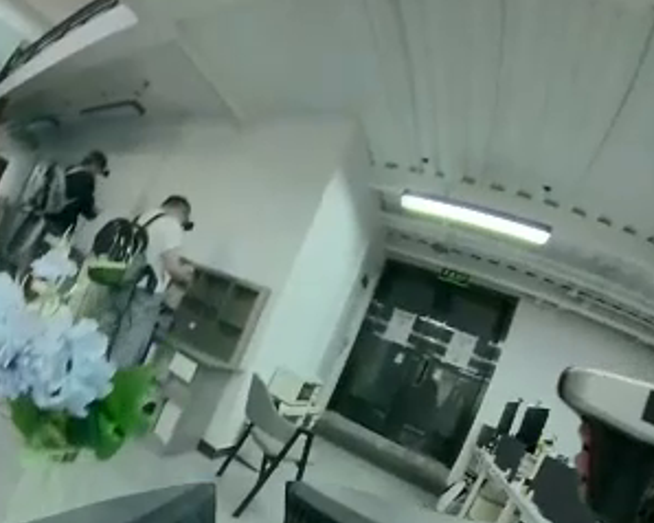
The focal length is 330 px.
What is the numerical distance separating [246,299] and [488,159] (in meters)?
2.32

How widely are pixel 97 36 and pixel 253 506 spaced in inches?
157.96

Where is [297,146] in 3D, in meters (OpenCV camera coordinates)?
(-0.238, -1.024, 2.944)

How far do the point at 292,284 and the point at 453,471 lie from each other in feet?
11.63

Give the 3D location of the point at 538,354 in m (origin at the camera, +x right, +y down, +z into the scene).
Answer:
(3.005, 1.175, 4.331)

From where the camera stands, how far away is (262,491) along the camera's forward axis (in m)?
1.98

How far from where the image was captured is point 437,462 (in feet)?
13.26

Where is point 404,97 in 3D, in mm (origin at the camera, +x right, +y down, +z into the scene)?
(618, -1253, 2545)

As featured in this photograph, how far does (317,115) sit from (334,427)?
4.02 meters

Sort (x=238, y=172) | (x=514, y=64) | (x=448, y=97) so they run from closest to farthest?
(x=514, y=64), (x=448, y=97), (x=238, y=172)

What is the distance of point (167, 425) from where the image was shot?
6.049ft

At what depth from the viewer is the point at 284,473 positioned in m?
2.42

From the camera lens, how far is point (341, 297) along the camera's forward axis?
3.65 m

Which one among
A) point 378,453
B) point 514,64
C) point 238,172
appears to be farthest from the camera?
point 378,453

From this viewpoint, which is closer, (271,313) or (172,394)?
(172,394)

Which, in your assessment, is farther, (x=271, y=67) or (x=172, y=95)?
(x=172, y=95)

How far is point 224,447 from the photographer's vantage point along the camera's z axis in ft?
7.09

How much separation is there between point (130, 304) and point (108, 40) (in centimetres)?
230.0

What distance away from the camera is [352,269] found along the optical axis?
3759mm

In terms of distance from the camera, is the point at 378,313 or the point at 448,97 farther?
the point at 378,313

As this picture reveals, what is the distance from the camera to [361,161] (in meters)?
3.23

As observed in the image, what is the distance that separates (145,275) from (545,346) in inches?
196.70

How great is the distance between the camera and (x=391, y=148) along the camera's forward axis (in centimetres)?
320.0
